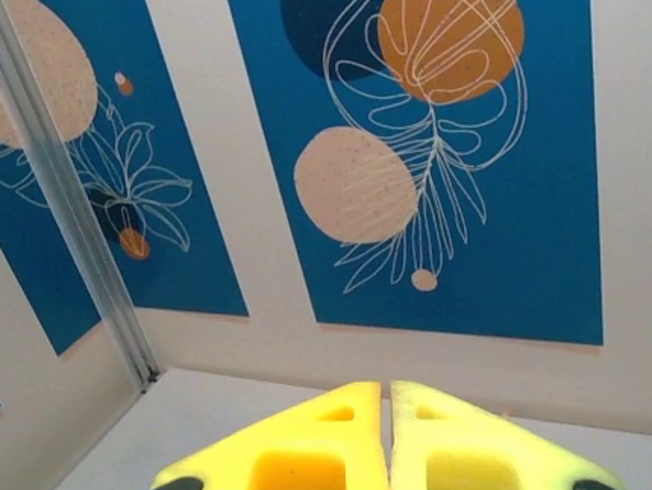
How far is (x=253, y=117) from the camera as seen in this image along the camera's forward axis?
785 millimetres

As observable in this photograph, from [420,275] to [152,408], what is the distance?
1.775 ft

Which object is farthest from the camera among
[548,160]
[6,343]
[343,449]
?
[6,343]

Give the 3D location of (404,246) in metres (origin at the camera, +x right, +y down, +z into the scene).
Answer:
(0.104, 0.002, 0.790)

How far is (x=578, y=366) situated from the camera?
768 millimetres

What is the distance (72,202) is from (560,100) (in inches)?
30.60

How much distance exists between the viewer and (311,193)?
0.811 meters

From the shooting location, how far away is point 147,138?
88.5cm

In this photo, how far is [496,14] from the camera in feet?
1.923

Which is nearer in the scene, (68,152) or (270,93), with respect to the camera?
(270,93)

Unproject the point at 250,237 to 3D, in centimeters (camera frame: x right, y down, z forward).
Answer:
(-11.0, -1.2, 90.2)

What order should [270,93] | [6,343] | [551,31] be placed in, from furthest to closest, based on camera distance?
[6,343]
[270,93]
[551,31]

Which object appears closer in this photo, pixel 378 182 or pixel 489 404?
pixel 378 182

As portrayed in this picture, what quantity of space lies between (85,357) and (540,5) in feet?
2.994

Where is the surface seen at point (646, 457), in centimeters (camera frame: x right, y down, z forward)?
(40.2, 26.7, 73.1)

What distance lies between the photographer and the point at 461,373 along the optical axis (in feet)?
2.825

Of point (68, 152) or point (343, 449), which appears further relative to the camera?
point (68, 152)

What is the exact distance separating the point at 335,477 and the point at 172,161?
0.857 m

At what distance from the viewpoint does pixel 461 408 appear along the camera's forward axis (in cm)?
8.3

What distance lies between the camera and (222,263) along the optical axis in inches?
37.66

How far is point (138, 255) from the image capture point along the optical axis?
1.033 meters

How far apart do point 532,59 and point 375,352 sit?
19.64 inches

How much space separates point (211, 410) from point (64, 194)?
42.3 cm
